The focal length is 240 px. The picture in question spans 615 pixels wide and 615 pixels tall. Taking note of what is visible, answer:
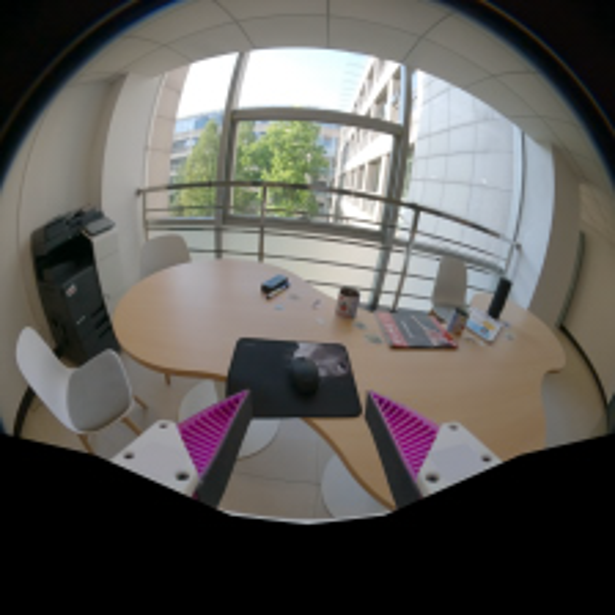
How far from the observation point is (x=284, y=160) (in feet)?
5.799

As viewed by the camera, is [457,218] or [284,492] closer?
[284,492]

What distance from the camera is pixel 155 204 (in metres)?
1.915

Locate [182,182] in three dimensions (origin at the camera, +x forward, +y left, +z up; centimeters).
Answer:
(186.3, 121.3, 120.3)

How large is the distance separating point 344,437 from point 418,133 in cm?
337.4

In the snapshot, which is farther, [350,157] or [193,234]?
[193,234]

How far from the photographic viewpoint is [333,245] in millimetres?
2041

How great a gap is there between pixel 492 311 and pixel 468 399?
710 millimetres

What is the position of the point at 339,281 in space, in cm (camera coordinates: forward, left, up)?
(219.5, -28.7, 23.3)

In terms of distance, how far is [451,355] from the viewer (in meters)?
0.667

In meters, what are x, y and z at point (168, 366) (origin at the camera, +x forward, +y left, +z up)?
(0.510, 0.344, -0.148)

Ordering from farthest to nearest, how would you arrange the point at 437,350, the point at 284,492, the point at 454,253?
1. the point at 454,253
2. the point at 284,492
3. the point at 437,350

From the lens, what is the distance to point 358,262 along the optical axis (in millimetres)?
2104

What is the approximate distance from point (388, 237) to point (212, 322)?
1764mm

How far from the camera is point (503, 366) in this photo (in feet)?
2.024

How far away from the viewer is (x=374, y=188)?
6.067 ft

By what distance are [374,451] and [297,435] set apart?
2.940 feet

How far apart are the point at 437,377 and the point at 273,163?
1.979 m

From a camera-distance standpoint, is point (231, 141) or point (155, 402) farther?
point (231, 141)

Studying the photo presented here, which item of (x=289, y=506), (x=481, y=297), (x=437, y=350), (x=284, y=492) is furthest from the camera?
(x=481, y=297)

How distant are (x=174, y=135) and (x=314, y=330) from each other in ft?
7.874

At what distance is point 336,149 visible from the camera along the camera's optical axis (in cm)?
171.0

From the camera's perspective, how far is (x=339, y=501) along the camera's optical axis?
2.711ft
